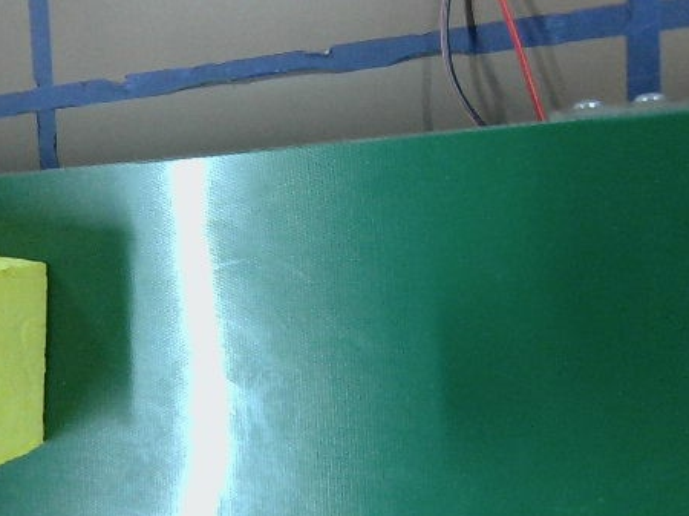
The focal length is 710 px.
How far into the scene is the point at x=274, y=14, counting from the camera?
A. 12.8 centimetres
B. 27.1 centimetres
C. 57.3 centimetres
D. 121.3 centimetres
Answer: B.
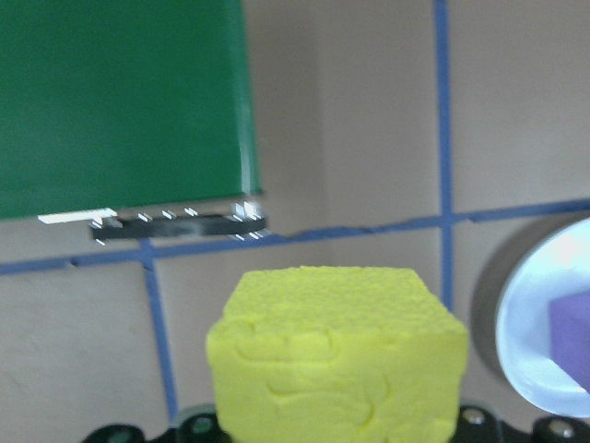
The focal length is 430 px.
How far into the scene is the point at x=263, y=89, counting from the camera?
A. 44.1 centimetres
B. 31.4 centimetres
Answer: B.
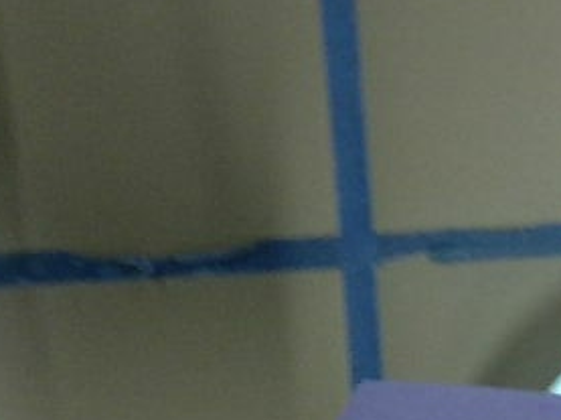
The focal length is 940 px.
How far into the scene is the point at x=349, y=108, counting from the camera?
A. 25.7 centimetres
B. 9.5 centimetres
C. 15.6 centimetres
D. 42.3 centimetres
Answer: A.
